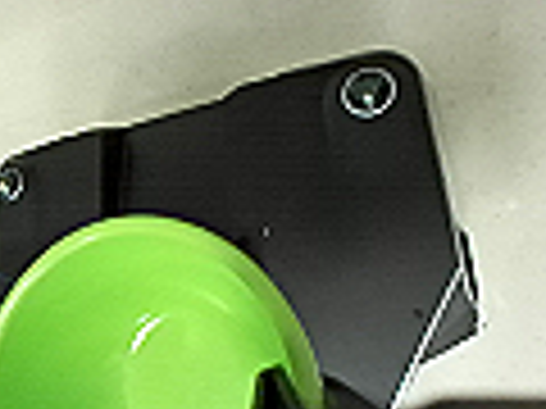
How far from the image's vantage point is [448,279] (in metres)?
0.407

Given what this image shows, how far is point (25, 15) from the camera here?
3.210 feet

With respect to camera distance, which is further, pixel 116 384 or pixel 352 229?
pixel 352 229

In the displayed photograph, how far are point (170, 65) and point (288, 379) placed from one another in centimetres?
83.4

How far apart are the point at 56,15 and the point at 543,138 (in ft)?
3.420

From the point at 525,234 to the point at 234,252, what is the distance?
637mm

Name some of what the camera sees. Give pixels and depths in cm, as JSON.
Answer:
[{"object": "bright green bowl", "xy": [152, 324], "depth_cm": 17.1}]

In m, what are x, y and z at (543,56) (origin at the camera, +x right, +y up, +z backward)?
(0.410, 0.226, -0.672)

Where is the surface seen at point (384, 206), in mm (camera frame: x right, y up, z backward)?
(113, -2, -434)

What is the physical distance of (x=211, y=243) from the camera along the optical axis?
0.155 metres

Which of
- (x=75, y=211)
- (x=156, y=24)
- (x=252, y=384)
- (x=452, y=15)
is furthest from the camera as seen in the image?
(x=156, y=24)

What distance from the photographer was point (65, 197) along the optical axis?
22.85 inches

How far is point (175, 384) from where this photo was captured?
166 mm

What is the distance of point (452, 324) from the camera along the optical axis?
415mm

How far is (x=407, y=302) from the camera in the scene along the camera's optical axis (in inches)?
16.32

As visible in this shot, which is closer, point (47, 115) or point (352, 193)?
point (352, 193)

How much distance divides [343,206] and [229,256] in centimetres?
30.4

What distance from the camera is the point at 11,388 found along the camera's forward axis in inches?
5.63
